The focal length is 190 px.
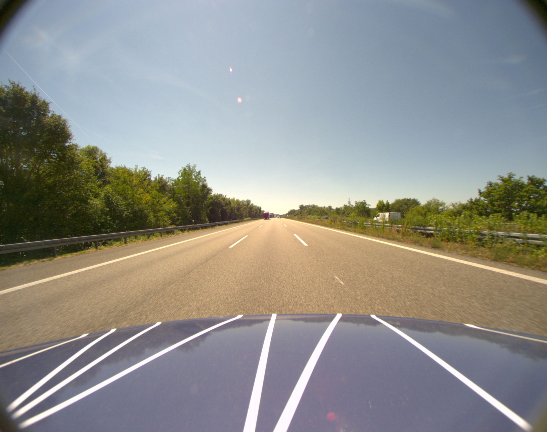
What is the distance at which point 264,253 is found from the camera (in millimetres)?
8307

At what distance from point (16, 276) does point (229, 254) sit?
674cm

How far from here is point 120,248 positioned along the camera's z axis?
11.2m

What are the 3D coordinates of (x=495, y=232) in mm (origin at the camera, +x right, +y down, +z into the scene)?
(8406, 529, 7318)

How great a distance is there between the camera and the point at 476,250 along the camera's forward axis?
6.82 meters

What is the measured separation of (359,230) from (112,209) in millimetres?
21341

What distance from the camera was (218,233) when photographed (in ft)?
65.1

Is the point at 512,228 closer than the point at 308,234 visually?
Yes

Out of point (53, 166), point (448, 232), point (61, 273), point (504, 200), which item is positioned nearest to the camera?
point (61, 273)

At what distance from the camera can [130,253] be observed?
31.0ft

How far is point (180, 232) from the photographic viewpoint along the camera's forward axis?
75.2ft

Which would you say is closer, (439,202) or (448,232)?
(448,232)

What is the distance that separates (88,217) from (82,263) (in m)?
8.69

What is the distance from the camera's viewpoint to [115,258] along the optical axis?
8426 mm

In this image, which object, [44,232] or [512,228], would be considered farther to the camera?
[44,232]

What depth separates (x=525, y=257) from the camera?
6.06 m

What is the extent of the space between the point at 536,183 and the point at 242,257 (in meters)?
42.7

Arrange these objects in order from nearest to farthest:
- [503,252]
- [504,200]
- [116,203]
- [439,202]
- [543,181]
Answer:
[503,252], [116,203], [543,181], [504,200], [439,202]

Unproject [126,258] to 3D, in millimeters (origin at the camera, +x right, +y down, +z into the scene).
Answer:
(-6371, 1754, 8263)

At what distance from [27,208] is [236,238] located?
11093mm

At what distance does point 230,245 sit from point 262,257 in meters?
4.18

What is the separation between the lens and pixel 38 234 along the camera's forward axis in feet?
35.1

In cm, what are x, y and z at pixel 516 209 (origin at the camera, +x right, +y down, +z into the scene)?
(3234, -114, 2571)
